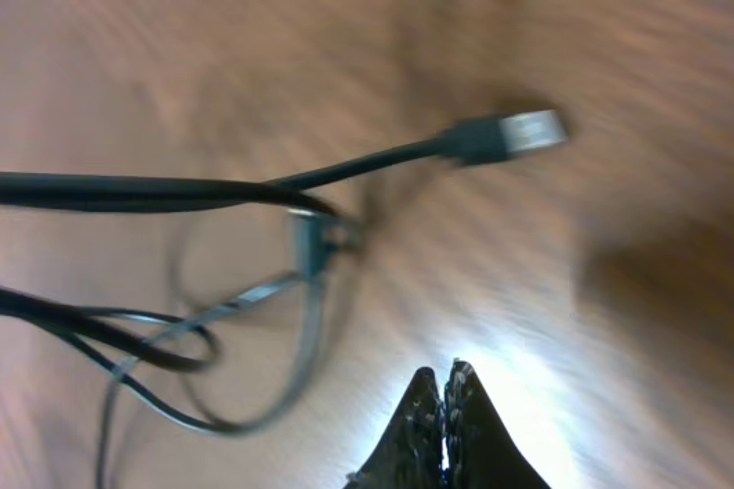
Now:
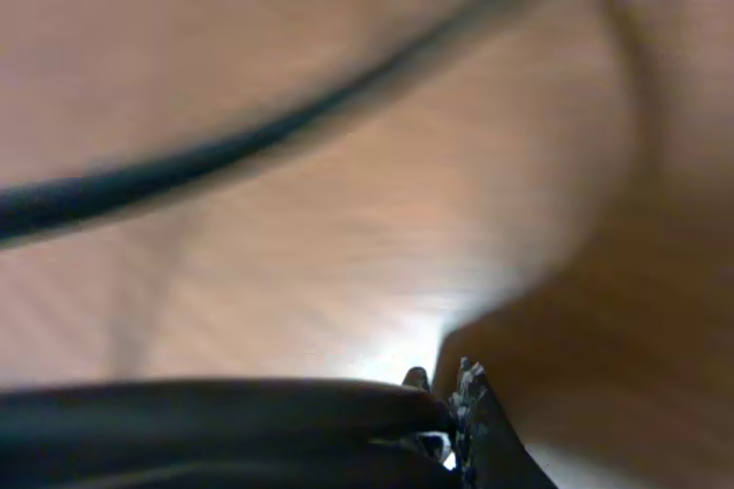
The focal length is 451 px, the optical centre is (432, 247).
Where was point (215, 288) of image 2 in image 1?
[559, 213]
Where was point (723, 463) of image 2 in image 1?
out of view
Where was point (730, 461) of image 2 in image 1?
out of view
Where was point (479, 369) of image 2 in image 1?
on the gripper
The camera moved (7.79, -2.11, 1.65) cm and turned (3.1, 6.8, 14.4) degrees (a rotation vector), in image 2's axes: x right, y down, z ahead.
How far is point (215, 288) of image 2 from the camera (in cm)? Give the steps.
In image 1: (559, 213)
Lens distortion: small
Without the rotation = (559, 213) rotated by (-3.1, -6.8, -14.4) degrees = (494, 215)
Disparity in x = 494 − 215 = 279 px
Pixels from centre = 494 − 432 = 62 px
Depth = (focal length × move right − pixels from centre × move ahead) ÷ disparity = (451 × 7.79 − 62 × 1.65) ÷ 279 = (3513.29 − 102.3) ÷ 279 = 3410.99 ÷ 279 = 12.2 cm
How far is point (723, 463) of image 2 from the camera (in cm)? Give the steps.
In image 1: out of view, so can't triangulate
Depth ≈ 8.1 cm
